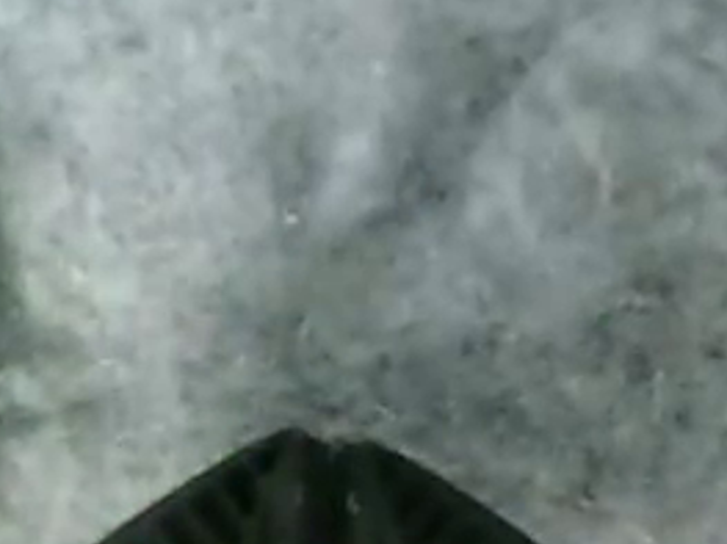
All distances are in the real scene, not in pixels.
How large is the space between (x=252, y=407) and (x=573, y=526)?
33mm

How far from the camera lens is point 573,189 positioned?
0.109 metres

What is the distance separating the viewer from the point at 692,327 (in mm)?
113

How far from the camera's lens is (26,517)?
0.122 m

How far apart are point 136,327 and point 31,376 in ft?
0.037

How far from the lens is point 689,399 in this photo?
0.115 metres

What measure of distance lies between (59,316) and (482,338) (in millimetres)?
39

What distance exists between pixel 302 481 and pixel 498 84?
3.9 cm

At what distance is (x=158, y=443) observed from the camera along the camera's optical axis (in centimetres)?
11.9

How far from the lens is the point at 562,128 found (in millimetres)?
108

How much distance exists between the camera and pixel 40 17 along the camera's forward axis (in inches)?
4.30

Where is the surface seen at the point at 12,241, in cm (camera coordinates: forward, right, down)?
(11.5, -3.2, -0.3)

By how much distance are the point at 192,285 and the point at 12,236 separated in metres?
0.017

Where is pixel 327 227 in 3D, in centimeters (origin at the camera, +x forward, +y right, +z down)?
(11.2, -0.3, -0.4)

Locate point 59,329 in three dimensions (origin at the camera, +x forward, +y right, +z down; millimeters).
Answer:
(117, -28, 5)

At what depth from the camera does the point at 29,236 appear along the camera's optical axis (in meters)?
0.115

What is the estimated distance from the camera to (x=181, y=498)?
109 mm

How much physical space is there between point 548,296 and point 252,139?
30 millimetres
